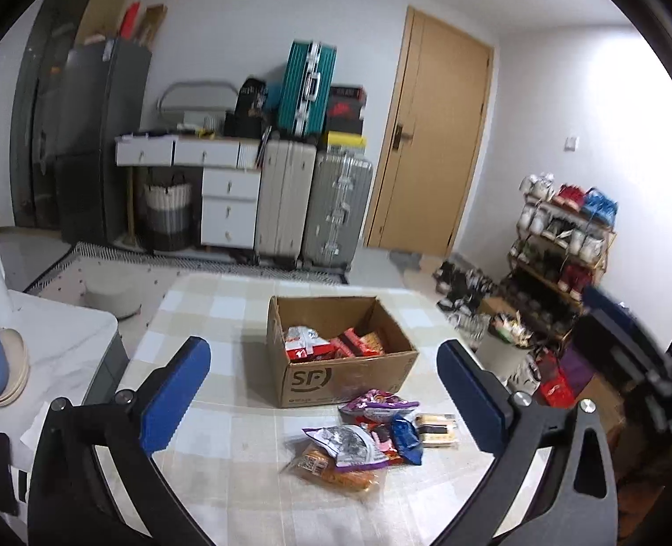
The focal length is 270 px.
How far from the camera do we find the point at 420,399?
450 mm

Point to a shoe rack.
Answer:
(560, 248)

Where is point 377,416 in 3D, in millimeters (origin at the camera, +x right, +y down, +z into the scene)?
(62, 208, 354)

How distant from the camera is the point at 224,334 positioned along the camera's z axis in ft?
1.631

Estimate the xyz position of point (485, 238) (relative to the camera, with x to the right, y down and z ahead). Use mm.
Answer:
(1487, -332, 2394)

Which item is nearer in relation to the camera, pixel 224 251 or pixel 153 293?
pixel 153 293

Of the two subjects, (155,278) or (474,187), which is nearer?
(155,278)

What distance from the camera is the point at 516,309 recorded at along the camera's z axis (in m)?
1.748

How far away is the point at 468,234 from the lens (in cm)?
263.3

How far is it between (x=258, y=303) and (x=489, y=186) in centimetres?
260.3

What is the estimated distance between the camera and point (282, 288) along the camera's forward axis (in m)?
0.695

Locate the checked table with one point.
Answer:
(225, 425)

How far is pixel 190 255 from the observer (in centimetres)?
162.2

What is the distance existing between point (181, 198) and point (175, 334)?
4.405 feet

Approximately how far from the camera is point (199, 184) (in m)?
1.576

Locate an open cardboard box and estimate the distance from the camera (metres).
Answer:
(348, 381), 0.384 metres

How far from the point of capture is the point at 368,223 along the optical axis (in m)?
2.343

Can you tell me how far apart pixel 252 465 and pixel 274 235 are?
151.1 centimetres

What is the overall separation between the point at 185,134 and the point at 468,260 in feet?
9.065

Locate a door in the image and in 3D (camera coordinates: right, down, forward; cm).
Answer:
[432, 159], at (88.6, -101.2, 220.1)

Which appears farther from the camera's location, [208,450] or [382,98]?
[382,98]
